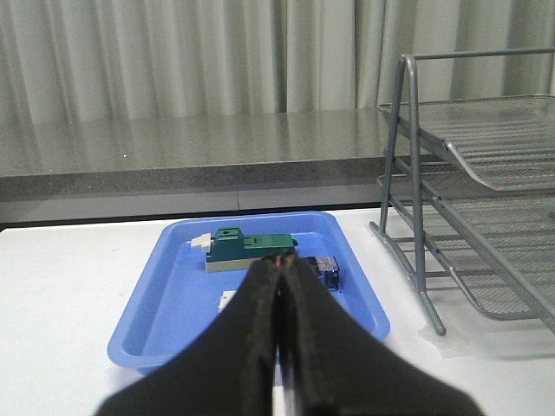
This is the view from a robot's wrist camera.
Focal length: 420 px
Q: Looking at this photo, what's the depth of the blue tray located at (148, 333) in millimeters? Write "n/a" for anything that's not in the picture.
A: Around 448 millimeters.
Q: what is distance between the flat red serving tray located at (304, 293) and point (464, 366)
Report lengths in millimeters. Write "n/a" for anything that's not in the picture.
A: n/a
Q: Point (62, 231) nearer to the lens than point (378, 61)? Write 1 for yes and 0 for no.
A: 1
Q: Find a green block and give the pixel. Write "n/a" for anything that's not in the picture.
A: (247, 248)
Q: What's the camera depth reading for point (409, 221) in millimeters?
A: Around 523 millimeters.
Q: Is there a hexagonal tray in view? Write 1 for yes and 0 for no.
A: 0
